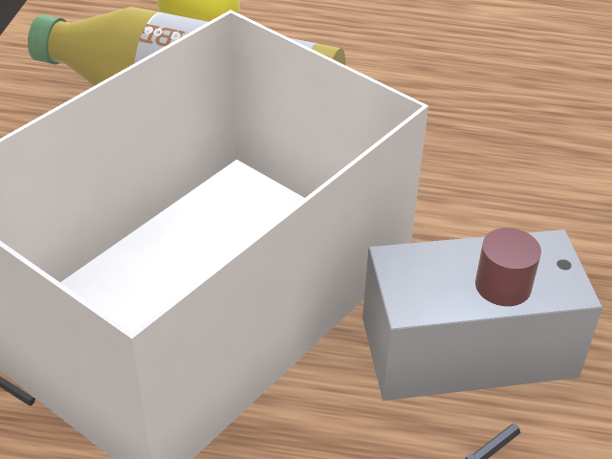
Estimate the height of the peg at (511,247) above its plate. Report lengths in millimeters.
25 millimeters
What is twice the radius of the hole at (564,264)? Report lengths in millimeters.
7 millimeters
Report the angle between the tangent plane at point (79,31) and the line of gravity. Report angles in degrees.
56°
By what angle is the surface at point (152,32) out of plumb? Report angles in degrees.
71°
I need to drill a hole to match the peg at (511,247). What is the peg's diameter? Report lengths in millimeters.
27 millimeters
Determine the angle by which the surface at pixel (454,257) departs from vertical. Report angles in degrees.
90°
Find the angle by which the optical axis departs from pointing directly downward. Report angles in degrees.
47°
